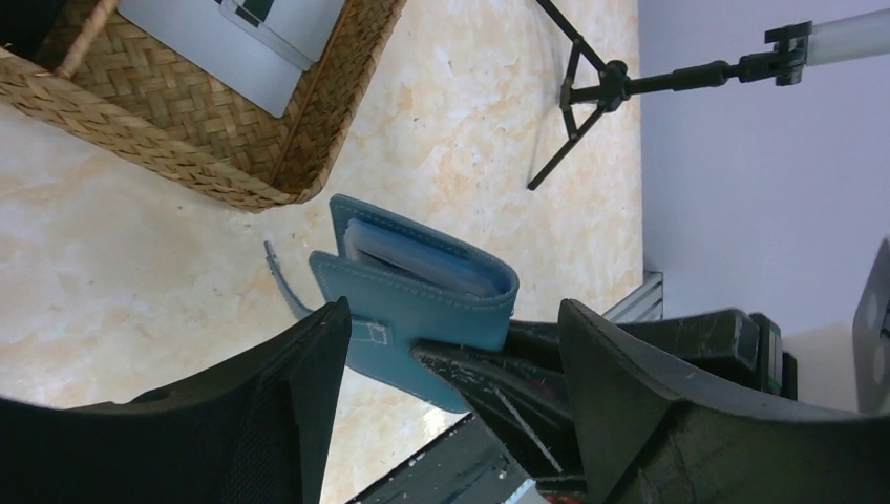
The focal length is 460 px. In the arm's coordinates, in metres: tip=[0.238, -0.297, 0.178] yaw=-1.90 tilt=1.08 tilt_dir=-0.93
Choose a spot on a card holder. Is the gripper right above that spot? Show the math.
Card holder: at (409, 310)
Spot straight below the gripper: (386, 299)
Offset right in the image ≈ 0.008 m
Offset up in the image ≈ -0.005 m
Image right, in the arm's axes = (cos(yaw), sin(yaw)) = (cos(-1.90), sin(-1.90)) = (-0.323, -0.946)
Image up, in the arm's axes = (-sin(yaw), cos(yaw)) = (0.946, -0.323)
Move = offset right × image right + offset up × image up = 0.008 × (-0.323, -0.946) + (-0.005) × (0.946, -0.323) = (-0.007, -0.006) m
Goal = tip + move = (0.238, -0.297) + (-0.007, -0.006) = (0.231, -0.303) m
Length of the move = √((-0.007)² + (-0.006)²) = 0.009 m
Lined up (within 0.02 m)? 0.009 < 0.02, so yes
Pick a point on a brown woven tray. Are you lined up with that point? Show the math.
Brown woven tray: at (140, 102)
Spot straight below the gripper: (386, 299)
Offset right in the image ≈ -0.052 m
Offset up in the image ≈ 0.087 m
Image right, in the arm's axes = (cos(yaw), sin(yaw)) = (cos(-1.90), sin(-1.90)) = (-0.323, -0.946)
Image up, in the arm's axes = (-sin(yaw), cos(yaw)) = (0.946, -0.323)
Move = offset right × image right + offset up × image up = -0.052 × (-0.323, -0.946) + 0.087 × (0.946, -0.323) = (0.099, 0.021) m
Goal = tip + move = (0.238, -0.297) + (0.099, 0.021) = (0.337, -0.276) m
Length of the move = √(0.099² + 0.021²) = 0.101 m
Lined up (within 0.02 m)? 0.101 ≥ 0.02, so no
